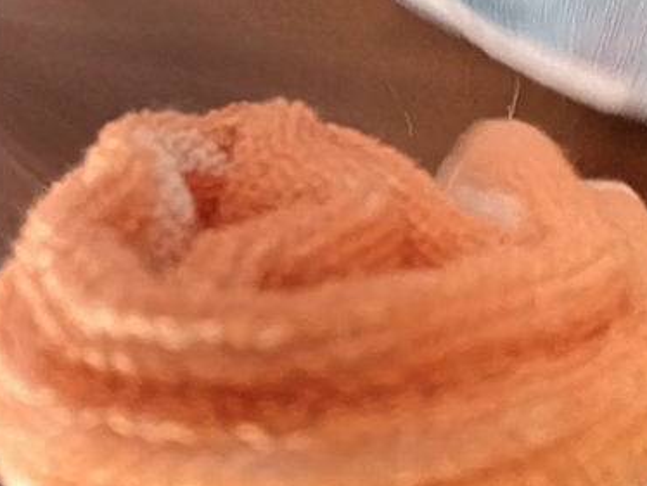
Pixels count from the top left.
* **camera range to the surface at (151, 393) (cm):** 5.3
* **d(the surface at (220, 40), the surface at (595, 83)) (cm):** 16.5
* **the surface at (192, 9) depth (cm):** 25.7
* **range to the surface at (237, 92) (cm):** 24.2
* **Euclidean distance the surface at (237, 92) to the surface at (192, 9) (cm):** 5.4
